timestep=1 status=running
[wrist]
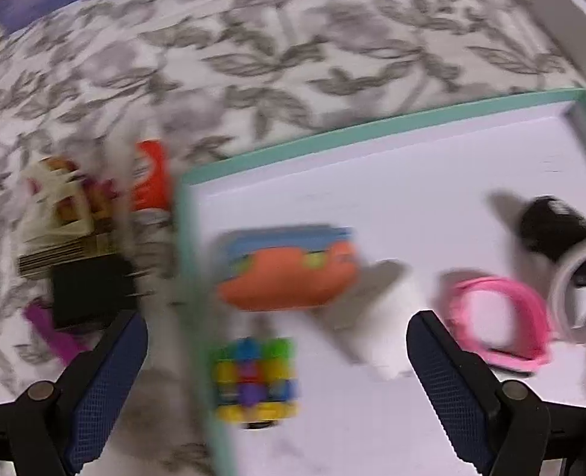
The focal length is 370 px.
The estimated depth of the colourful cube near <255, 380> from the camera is 156mm.
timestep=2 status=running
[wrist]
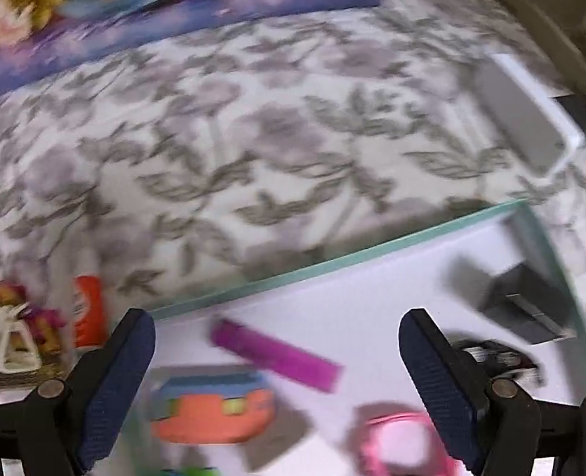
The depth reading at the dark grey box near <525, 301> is 186mm.
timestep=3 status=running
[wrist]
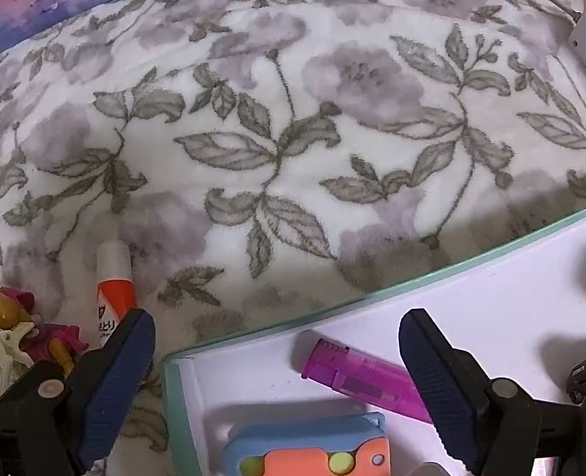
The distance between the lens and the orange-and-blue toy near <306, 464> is 133mm.
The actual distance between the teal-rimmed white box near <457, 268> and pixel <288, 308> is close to 81mm.
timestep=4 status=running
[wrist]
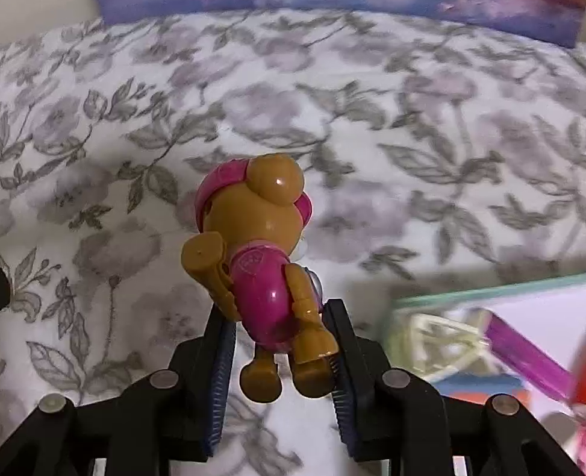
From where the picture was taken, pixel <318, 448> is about 180mm away.
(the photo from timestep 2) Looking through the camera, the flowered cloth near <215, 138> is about 291mm away.
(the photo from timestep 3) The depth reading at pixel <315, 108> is 206mm.
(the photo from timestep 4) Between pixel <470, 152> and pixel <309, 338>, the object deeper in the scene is pixel <470, 152>.
